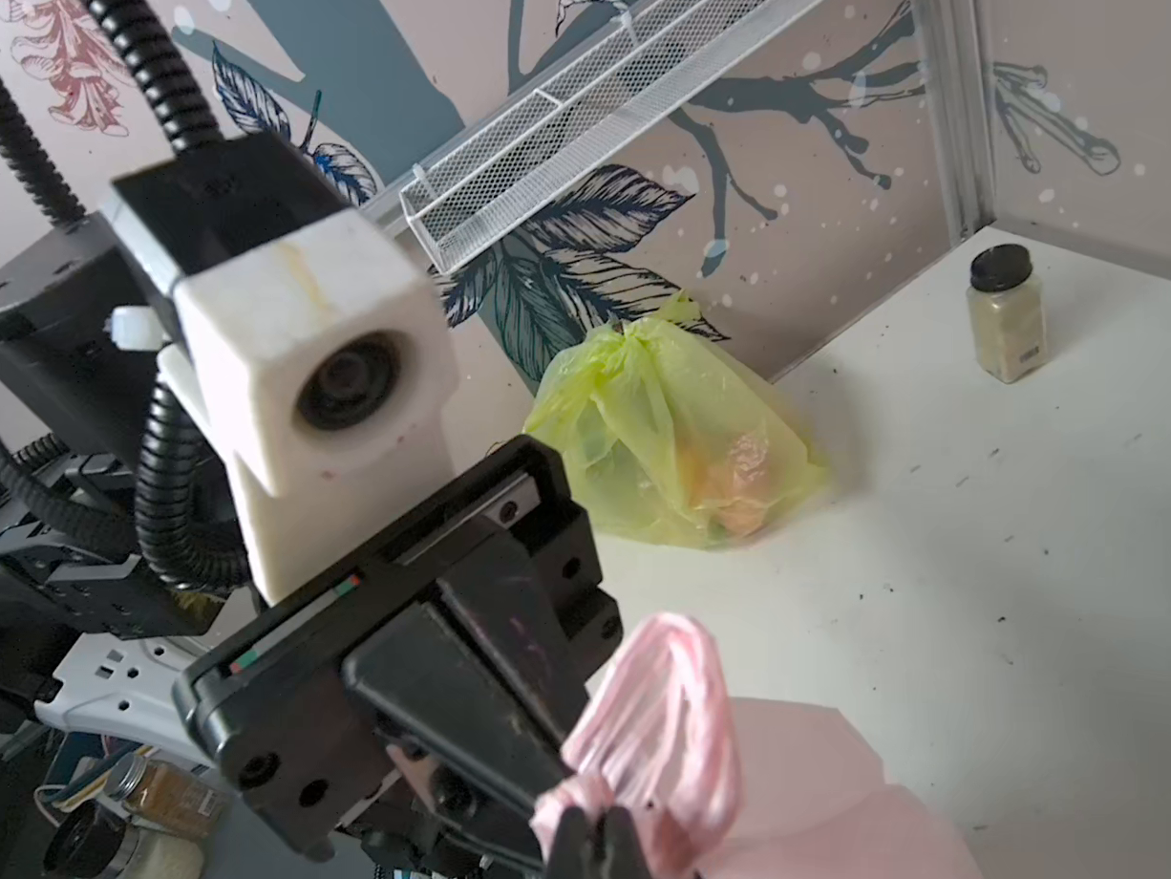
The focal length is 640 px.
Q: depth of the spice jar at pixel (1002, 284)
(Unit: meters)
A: About 0.518 m
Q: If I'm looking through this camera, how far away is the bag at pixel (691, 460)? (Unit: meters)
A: About 0.572 m
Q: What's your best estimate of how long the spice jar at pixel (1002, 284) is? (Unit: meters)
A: About 0.111 m
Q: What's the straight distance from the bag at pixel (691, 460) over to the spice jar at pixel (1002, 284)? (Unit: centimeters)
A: About 28.0 cm
